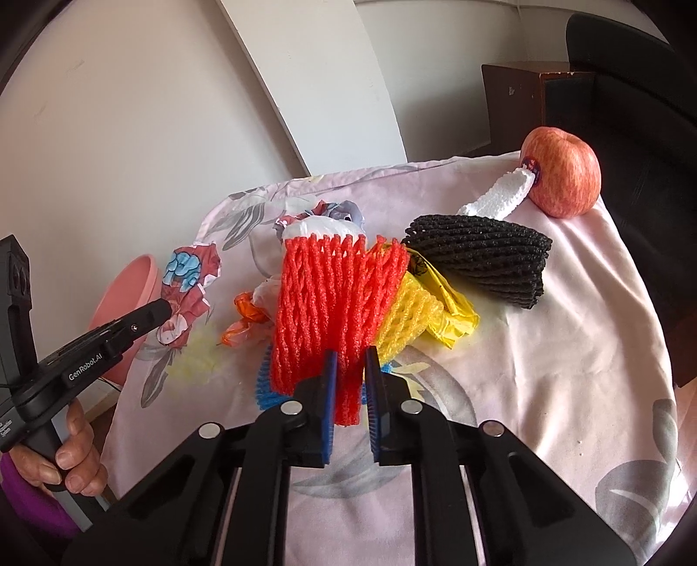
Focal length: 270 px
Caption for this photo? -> Gripper over colourful fruit nets
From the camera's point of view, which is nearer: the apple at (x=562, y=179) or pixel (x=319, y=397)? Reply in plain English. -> Pixel (x=319, y=397), I think.
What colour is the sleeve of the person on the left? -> Purple
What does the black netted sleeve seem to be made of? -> It seems to be made of soft plastic foam.
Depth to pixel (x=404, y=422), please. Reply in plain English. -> Maybe 74 millimetres.
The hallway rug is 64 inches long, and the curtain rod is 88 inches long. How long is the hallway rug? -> The hallway rug is 64 inches long.
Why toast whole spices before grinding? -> Toasting brings out their aroma and deepens their flavour.
